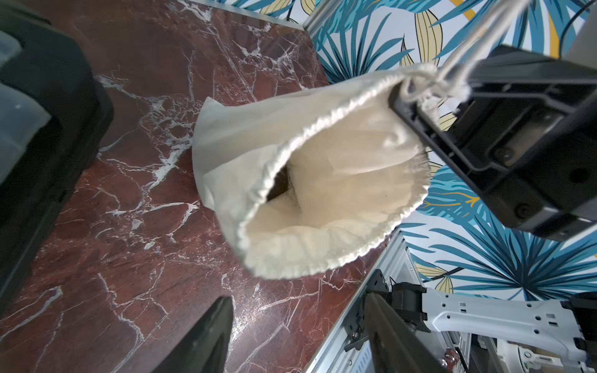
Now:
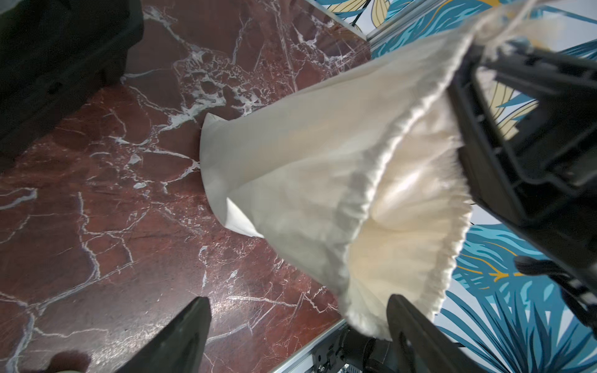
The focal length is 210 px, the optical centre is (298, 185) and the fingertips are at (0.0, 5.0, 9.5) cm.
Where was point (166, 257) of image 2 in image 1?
[195, 297]
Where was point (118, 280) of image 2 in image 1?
[160, 334]
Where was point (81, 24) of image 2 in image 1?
[70, 134]
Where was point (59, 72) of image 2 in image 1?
[62, 179]
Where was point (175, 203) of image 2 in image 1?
[185, 248]
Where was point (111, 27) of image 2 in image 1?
[88, 123]
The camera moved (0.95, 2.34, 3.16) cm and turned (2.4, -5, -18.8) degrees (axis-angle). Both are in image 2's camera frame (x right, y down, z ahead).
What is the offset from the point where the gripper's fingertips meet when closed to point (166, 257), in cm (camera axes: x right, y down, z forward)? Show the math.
In image 1: (195, 297)
Lens distortion: small, but non-square pixels can throw off triangulation
Depth: about 28.1 cm
Right of the camera: about -17.7 cm
Down from the camera: about 9.1 cm
Offset = (right, down, depth) - fingertips = (-17.7, 9.1, 28.1) - (0.0, 5.0, 9.5) = (-17.7, 4.1, 18.6) cm
Between the fingers? no
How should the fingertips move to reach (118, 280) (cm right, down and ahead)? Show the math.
In image 1: (160, 334)
Lens distortion: small, but non-square pixels can throw off triangulation
Depth: about 24.8 cm
Right of the camera: about -21.4 cm
Down from the camera: about 10.6 cm
Offset = (right, down, depth) - fingertips = (-21.4, 10.6, 24.8) - (0.0, 5.0, 9.5) = (-21.4, 5.6, 15.3) cm
Between the fingers? no
